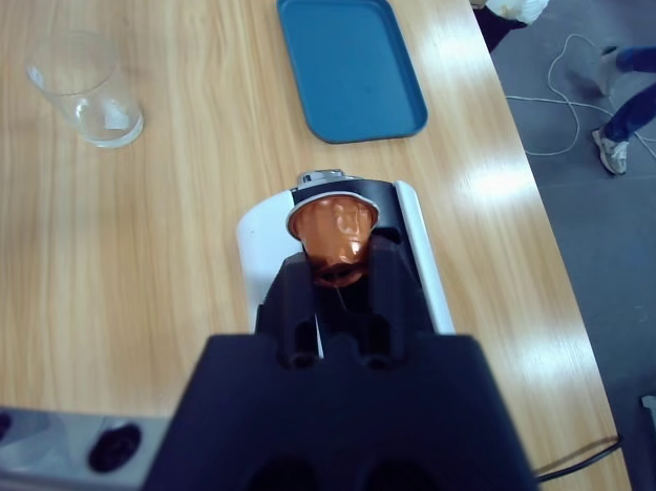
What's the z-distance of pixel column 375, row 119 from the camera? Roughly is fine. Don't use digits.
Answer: Forty-one centimetres.
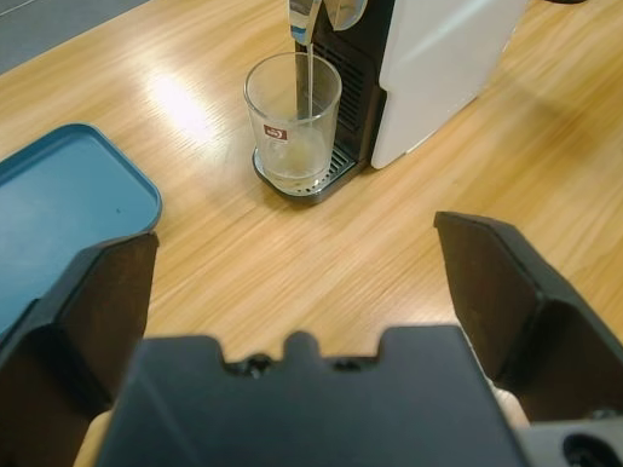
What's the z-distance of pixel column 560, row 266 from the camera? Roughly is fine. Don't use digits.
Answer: Thirty-three centimetres.
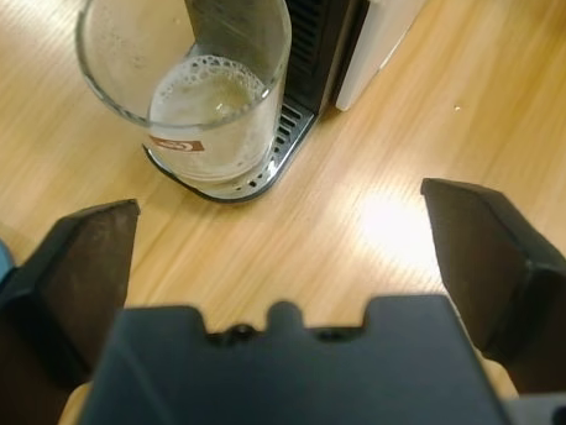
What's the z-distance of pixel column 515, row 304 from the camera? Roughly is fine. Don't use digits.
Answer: Eight centimetres.
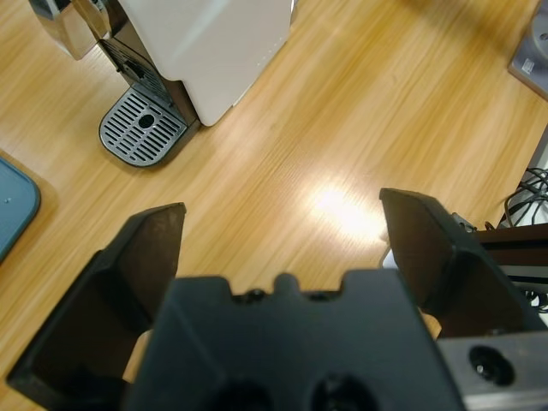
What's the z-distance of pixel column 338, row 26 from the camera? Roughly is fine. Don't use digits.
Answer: Thirty-six centimetres.
